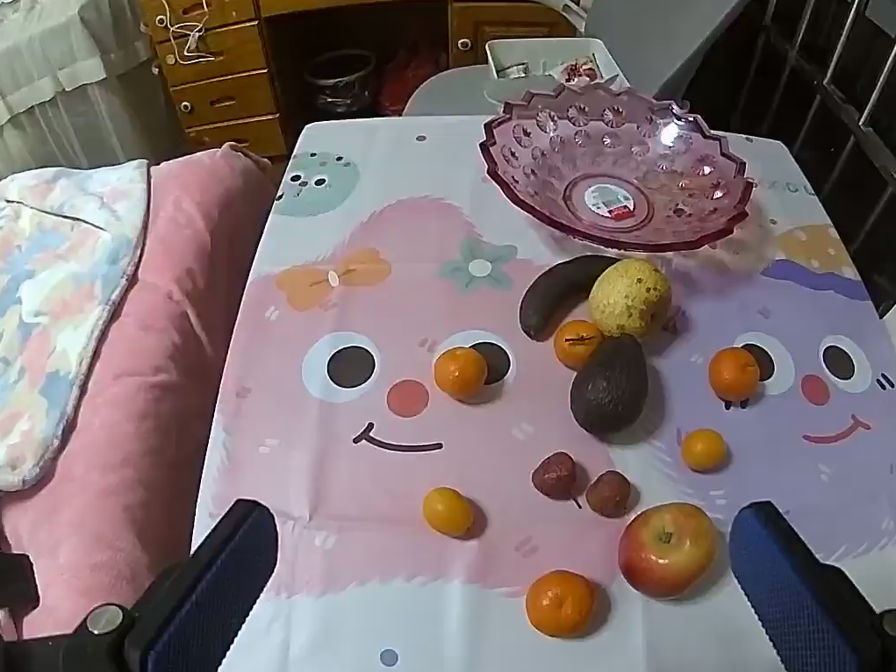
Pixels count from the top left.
Suppose a robot must pull the pear @ (630, 296), not push it, so it lines up with the image centre. Which side of the pear @ (630, 296) should the gripper hold, left or right?
Options: left | right
left

If the goal is to get the pear @ (630, 296) farther from the photo's vertical midline, should I tap its right or left side?
Options: left | right
left

